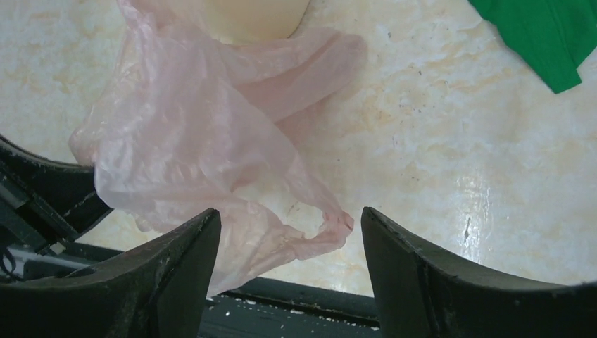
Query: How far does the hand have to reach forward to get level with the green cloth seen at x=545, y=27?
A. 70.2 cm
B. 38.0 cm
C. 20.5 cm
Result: C
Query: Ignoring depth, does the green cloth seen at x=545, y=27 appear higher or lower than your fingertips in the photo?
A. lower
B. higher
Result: B
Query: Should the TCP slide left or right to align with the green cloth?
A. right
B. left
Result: A
